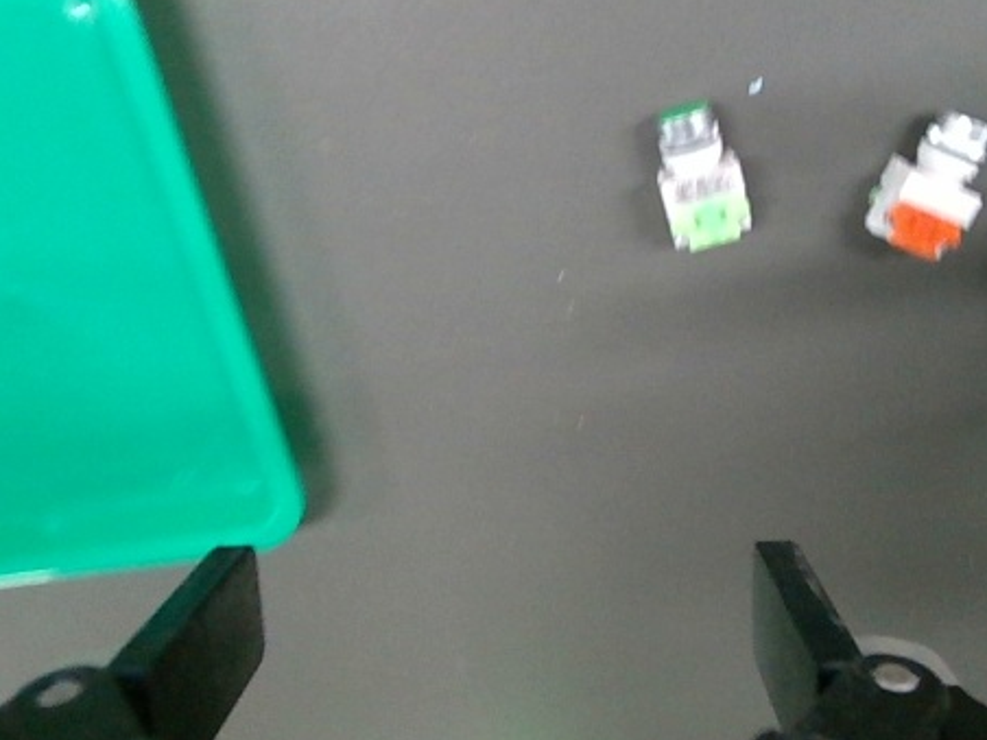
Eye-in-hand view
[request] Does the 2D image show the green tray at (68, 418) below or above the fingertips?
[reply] above
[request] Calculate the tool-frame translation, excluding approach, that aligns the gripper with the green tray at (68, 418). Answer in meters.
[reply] 0.267 meters left and 0.042 meters down
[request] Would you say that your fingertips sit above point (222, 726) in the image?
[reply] yes
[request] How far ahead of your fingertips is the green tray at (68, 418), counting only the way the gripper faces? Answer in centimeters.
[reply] around 30.3 centimeters
